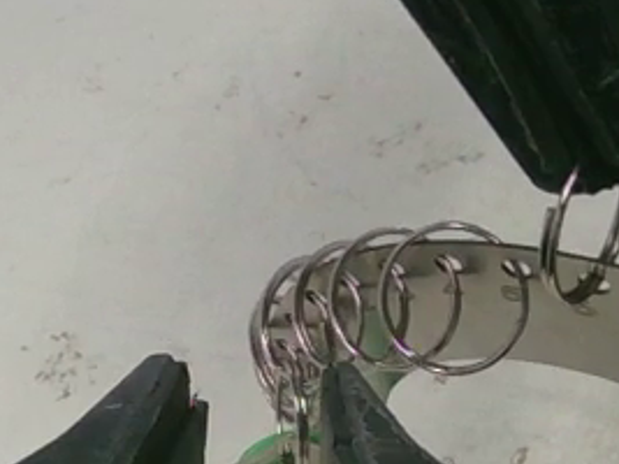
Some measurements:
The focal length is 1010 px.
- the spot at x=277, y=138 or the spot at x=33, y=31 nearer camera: spot at x=277, y=138
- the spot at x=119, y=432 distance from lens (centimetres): 10.8
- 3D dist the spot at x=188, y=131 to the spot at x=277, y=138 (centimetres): 5.2
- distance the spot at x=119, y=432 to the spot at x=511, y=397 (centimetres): 26.4
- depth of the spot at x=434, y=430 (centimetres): 35.1
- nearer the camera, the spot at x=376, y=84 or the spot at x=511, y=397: spot at x=511, y=397
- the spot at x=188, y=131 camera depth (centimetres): 51.7
